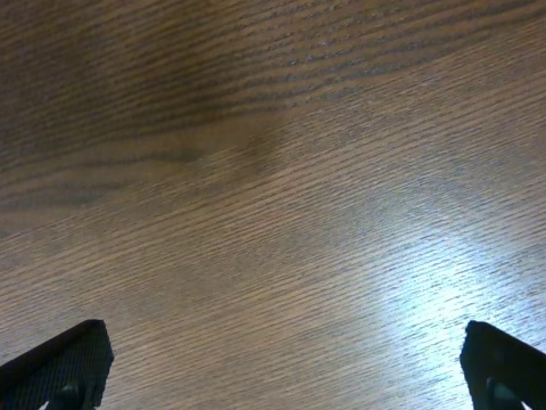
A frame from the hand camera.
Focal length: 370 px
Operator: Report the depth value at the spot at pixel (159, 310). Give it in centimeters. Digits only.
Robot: 18.3
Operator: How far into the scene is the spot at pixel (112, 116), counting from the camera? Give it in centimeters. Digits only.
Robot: 16.5
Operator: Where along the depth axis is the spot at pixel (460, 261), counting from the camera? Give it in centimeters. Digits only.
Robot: 17.9
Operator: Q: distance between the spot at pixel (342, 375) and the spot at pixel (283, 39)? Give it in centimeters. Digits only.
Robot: 16.6
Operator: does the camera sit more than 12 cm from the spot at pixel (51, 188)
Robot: Yep
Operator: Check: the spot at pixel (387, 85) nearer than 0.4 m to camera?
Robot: Yep
